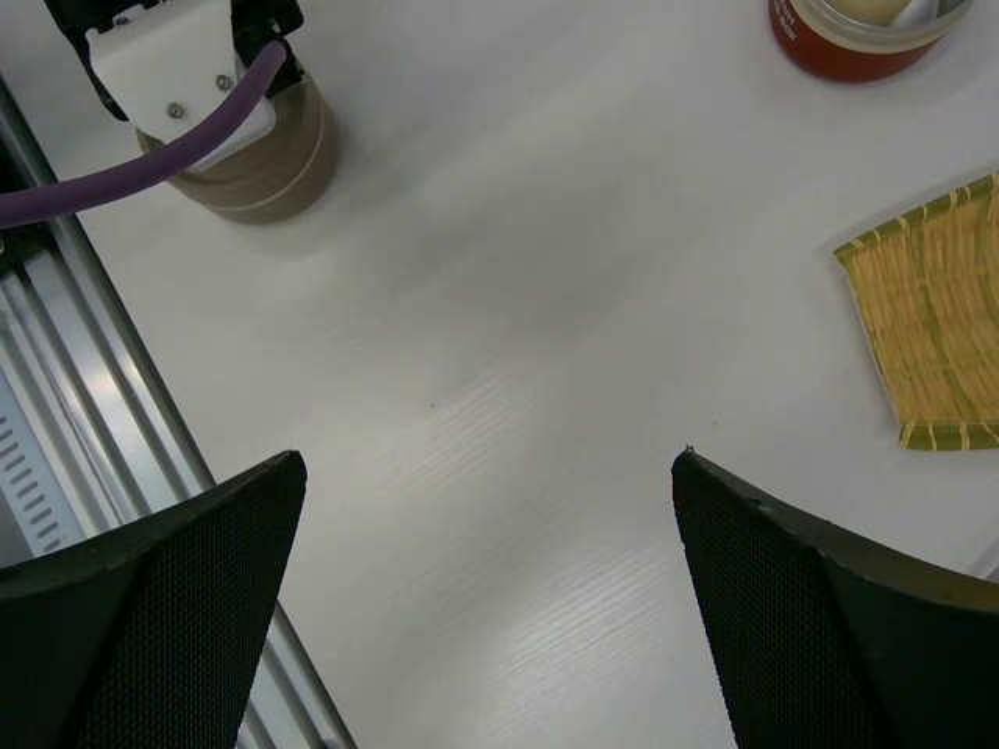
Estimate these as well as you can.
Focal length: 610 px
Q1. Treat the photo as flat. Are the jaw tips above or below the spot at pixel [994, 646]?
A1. The jaw tips appear above the spot at pixel [994, 646] in the photo.

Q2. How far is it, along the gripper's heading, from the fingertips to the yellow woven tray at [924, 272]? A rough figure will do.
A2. I'd say 8 inches.

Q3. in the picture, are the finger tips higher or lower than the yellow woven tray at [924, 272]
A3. The finger tips are lower in the picture.

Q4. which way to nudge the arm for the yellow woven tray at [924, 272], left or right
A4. Right, that's it.

